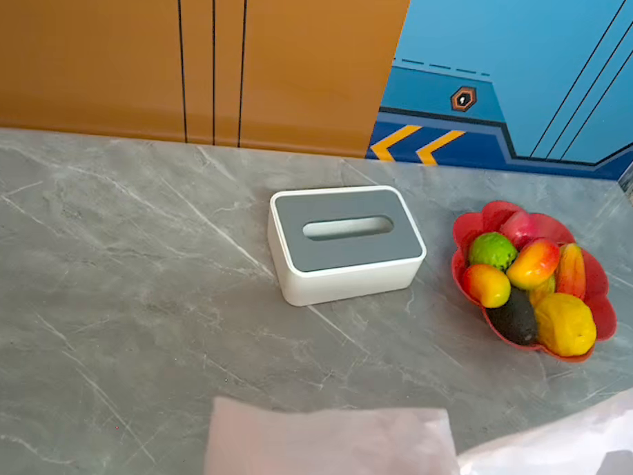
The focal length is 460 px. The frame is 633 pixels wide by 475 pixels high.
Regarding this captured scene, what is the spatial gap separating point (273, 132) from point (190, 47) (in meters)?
0.156

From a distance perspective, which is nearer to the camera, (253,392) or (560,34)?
(253,392)

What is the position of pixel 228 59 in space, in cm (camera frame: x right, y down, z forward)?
(-10.7, -21.5, 65.2)

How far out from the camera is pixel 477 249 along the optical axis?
2.013 feet

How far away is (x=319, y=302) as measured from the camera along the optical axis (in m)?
0.577

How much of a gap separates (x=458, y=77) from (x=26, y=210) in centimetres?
58.3

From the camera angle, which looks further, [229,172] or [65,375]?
[229,172]

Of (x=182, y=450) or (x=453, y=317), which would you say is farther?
(x=453, y=317)

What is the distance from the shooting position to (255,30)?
2.054 feet

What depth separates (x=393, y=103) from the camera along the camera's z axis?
0.724 metres

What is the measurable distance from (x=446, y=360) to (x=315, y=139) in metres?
0.386

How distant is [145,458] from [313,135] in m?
0.478

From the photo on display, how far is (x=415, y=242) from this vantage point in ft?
1.918

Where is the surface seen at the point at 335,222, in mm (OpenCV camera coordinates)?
(27, -16, 583)

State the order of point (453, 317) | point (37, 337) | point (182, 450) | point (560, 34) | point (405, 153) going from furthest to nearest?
point (405, 153), point (560, 34), point (453, 317), point (37, 337), point (182, 450)

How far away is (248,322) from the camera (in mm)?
548

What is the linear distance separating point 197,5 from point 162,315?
1.120ft

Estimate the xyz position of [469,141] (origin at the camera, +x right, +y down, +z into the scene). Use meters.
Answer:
(0.271, -0.157, 0.794)

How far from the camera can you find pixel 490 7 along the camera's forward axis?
0.625 m

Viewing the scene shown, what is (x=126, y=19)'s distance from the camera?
60.7 centimetres

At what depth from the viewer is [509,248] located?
599mm

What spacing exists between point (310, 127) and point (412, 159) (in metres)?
0.190

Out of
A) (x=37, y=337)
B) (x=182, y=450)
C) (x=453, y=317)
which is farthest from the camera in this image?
(x=453, y=317)
